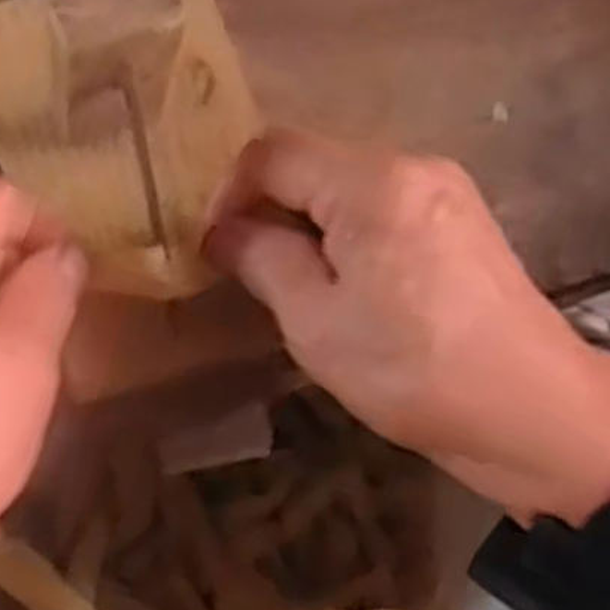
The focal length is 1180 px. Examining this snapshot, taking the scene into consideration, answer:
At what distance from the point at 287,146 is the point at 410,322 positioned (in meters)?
0.065

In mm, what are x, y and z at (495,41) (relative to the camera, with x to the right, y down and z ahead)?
(71, -99, 453)

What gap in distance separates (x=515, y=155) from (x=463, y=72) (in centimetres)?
3.8

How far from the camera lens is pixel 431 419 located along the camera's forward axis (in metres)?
0.322

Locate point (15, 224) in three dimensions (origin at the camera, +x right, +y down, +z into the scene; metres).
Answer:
(-0.088, -0.025, 0.354)

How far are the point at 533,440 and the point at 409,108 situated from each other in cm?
16.8

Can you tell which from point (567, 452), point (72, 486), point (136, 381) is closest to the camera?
point (567, 452)

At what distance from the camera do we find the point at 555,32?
1.493 feet

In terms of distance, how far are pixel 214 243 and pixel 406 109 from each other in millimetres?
110

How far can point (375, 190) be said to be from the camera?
0.326m

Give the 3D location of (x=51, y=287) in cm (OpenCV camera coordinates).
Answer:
(-7.7, -0.5, 35.5)

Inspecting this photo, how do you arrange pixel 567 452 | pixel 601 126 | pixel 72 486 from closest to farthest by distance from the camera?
1. pixel 567 452
2. pixel 601 126
3. pixel 72 486

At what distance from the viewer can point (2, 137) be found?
1.299 feet

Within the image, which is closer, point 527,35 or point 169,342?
point 169,342

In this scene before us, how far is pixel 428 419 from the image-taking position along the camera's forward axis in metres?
0.322

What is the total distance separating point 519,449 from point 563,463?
0.011 meters

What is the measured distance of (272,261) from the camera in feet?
1.160

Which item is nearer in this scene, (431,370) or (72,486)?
(431,370)

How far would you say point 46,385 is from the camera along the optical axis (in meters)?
0.330

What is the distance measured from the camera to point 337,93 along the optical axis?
0.430 metres

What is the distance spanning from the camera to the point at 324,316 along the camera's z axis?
1.092 ft

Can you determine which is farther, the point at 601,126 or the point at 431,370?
the point at 601,126

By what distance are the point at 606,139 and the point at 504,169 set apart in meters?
0.040
